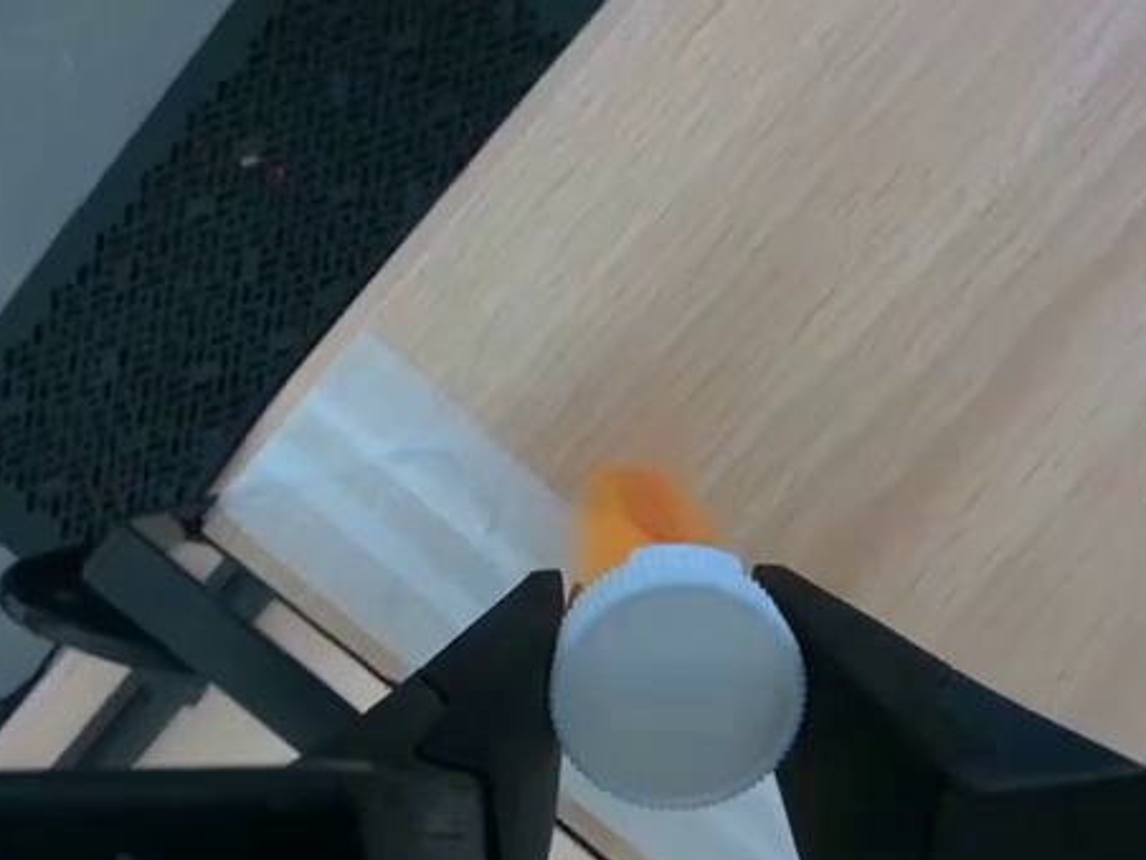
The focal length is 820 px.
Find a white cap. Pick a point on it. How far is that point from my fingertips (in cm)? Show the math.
Where the fingertips would meet: at (655, 608), depth ≈ 11.0 cm
White cap: at (680, 681), depth ≈ 8.3 cm
Ahead = object depth − fingertip depth = 8.3 − 11.0 = -2.7 cm
Right of the fingertips ≈ 0.0 cm
Down from the fingertips ≈ 0.3 cm
Straight-line distance = √(ahead² + right² + down²) = √((-2.7)² + 0.0² + 0.3²) = 2.7 cm
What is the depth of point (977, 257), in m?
0.15
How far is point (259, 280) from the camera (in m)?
0.57
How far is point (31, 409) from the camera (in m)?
0.57
